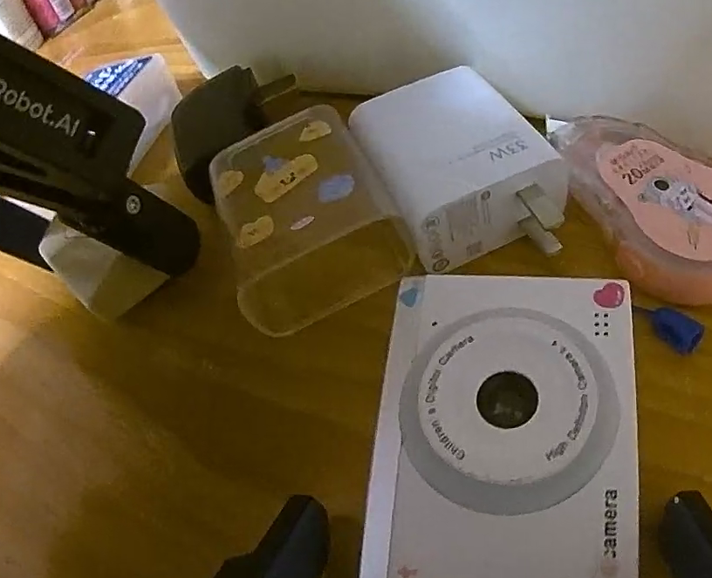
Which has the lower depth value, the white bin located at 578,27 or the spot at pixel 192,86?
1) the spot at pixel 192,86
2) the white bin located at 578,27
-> 2) the white bin located at 578,27
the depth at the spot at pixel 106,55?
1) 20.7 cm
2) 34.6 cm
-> 2) 34.6 cm
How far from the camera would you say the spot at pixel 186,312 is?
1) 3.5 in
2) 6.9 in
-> 2) 6.9 in
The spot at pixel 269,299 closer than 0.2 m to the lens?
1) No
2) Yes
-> 2) Yes
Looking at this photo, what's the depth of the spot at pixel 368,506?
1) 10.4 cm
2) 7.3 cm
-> 1) 10.4 cm
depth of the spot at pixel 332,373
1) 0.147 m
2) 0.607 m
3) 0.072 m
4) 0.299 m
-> 1) 0.147 m
